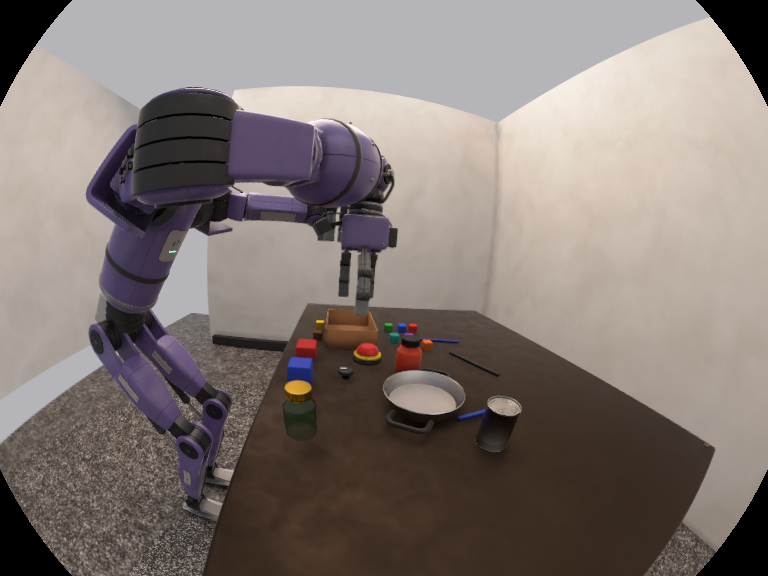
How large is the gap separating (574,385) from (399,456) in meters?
0.53

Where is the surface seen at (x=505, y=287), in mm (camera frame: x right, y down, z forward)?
(1158, -5, 2255)

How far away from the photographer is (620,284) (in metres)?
1.04

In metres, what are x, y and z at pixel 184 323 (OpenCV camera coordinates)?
(-2.441, 0.434, 2.449)

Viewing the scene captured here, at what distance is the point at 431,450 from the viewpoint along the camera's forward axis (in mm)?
339

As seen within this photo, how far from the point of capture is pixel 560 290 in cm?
156.0

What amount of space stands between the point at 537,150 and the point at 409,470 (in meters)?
2.40

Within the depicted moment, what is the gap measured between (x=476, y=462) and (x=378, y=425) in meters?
0.18

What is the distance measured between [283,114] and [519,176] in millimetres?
2294

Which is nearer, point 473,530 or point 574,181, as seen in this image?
point 473,530

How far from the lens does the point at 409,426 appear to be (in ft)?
1.20

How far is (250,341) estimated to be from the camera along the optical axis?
2.17 meters

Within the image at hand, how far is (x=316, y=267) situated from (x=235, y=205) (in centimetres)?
154.0

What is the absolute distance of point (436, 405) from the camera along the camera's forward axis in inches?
18.13

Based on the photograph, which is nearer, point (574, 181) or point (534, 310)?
point (574, 181)

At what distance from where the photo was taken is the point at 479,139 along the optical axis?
7.389ft

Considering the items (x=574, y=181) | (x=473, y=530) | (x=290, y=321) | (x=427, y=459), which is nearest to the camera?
(x=473, y=530)

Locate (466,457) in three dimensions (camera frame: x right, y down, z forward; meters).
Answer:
(0.127, 0.261, 0.320)

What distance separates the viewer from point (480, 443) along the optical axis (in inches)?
13.43

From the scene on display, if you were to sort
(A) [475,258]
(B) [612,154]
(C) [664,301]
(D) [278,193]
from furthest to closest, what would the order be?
(A) [475,258], (D) [278,193], (B) [612,154], (C) [664,301]

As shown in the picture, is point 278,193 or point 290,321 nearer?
point 278,193

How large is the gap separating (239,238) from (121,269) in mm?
1816

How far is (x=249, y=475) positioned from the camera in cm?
24.0
